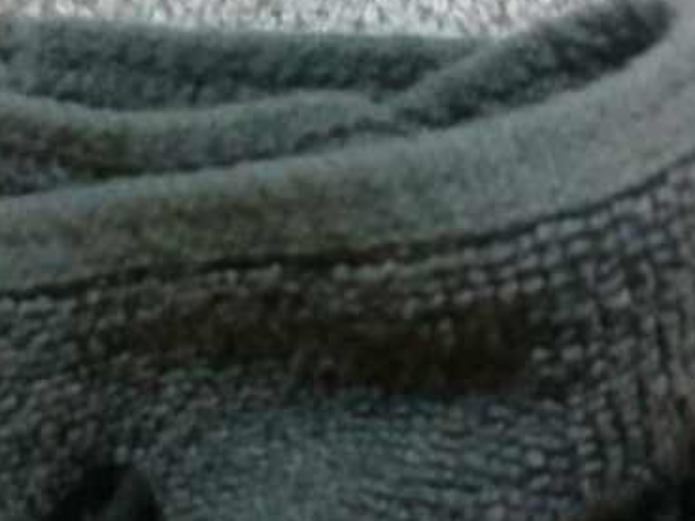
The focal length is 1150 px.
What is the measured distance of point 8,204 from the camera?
10.5 cm

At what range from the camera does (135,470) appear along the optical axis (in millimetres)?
104

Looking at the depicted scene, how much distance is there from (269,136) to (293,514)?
35 millimetres

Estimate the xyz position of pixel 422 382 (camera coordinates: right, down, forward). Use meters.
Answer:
(0.007, 0.011, 0.103)

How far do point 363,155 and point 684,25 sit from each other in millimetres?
34

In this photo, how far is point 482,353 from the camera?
101mm

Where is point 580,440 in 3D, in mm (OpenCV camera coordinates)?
(21, 16, 104)

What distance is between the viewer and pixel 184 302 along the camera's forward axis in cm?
10.2

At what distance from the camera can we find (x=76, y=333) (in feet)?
0.341

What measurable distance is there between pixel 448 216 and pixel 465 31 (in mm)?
27

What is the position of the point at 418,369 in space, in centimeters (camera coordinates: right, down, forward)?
(0.6, 1.0, 10.2)

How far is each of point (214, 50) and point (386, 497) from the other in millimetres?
48

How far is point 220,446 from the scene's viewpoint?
10.8 cm

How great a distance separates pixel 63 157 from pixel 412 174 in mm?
33

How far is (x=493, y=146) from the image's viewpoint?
0.102m

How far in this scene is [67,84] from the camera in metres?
0.114

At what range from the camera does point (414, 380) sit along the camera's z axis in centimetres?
10.3

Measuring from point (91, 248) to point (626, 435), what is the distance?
5.1cm
